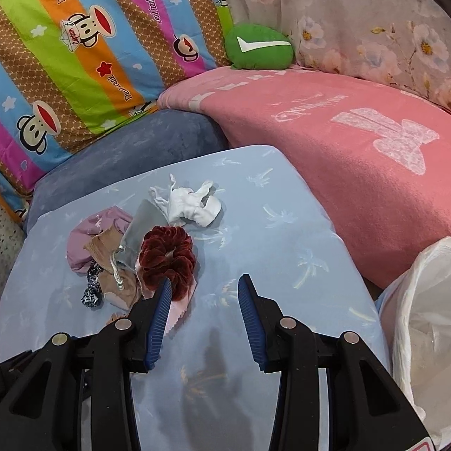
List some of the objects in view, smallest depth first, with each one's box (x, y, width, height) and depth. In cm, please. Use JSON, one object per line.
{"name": "pink fabric cloth", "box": [135, 259, 62, 76], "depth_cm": 20.4}
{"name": "dark red velvet scrunchie", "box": [139, 226, 57, 75], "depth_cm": 22.8}
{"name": "beige fabric cloth", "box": [84, 226, 56, 84], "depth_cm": 22.8}
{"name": "gray fabric pouch", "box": [111, 199, 57, 90], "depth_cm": 26.1}
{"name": "pink fabric cloth", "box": [67, 206, 65, 68], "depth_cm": 28.1}
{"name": "white cloth", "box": [150, 174, 72, 53], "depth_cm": 28.3}
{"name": "mauve fabric cloth", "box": [25, 110, 203, 123], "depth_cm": 62.7}

